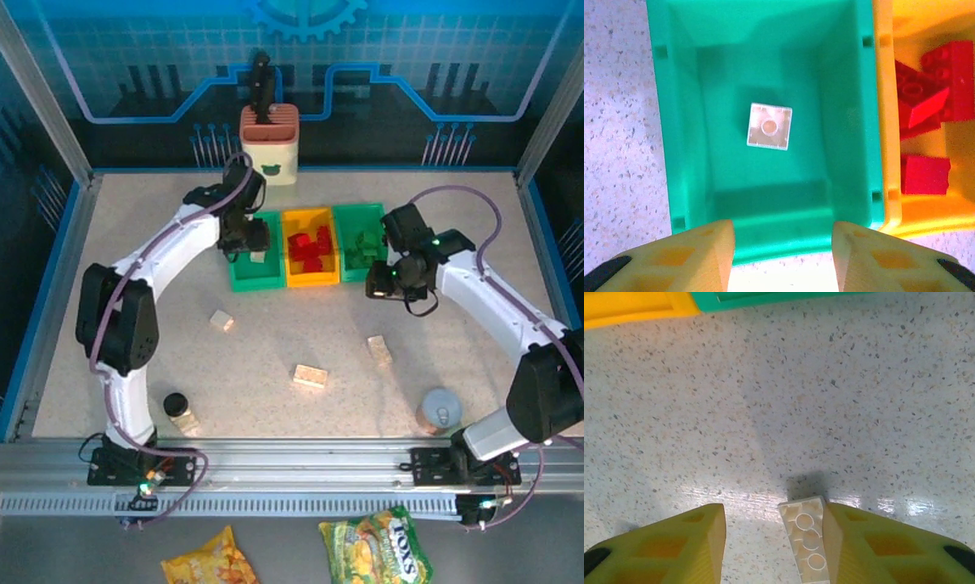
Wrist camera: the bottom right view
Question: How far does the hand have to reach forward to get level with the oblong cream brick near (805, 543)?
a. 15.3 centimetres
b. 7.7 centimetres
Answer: b

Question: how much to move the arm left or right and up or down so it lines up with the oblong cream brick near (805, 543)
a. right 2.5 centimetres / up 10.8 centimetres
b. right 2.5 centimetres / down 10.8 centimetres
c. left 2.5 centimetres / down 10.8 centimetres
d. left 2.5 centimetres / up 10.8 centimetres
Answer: b

